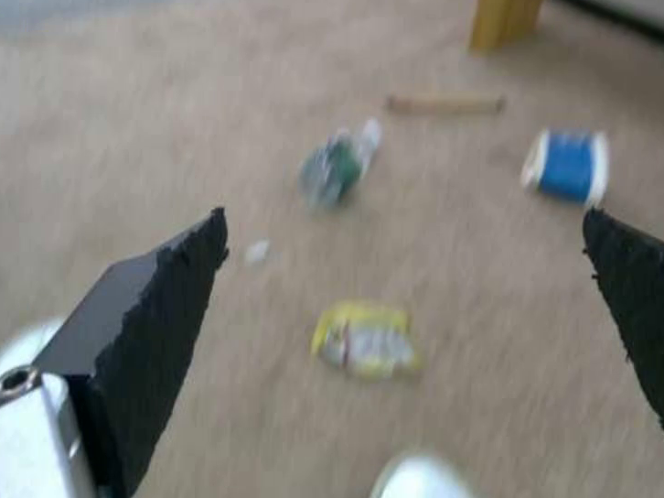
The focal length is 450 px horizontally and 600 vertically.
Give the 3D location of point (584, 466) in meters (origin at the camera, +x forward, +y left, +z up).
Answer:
(0.367, -0.222, -0.144)

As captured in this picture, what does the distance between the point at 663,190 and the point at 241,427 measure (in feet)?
2.192

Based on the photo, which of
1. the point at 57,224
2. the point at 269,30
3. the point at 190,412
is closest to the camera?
the point at 190,412

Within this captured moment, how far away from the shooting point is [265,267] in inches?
19.53

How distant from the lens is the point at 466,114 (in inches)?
29.20

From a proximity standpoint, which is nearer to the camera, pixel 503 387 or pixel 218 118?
pixel 503 387

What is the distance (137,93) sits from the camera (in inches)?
28.06

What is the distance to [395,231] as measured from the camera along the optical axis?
21.43 inches

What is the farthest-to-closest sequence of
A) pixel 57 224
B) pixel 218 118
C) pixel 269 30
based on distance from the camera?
1. pixel 269 30
2. pixel 218 118
3. pixel 57 224

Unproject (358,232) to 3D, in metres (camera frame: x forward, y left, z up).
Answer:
(0.539, -0.033, 0.016)

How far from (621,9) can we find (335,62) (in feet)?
3.364

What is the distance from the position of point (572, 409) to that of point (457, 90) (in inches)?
20.65

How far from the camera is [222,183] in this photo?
0.586m

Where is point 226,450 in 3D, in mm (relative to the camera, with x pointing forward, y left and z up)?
(370, 85, -124)

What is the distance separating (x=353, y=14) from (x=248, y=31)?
10.08 inches

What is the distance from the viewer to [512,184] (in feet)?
2.030

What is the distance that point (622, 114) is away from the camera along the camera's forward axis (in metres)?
0.785

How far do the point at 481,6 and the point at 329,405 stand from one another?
2.784 feet

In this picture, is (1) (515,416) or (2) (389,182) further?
(2) (389,182)

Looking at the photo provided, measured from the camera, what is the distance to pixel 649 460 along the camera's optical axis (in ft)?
1.216

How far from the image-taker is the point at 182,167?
60.0 centimetres

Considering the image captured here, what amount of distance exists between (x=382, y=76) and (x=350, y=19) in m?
0.235

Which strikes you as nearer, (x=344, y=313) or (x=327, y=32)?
(x=344, y=313)
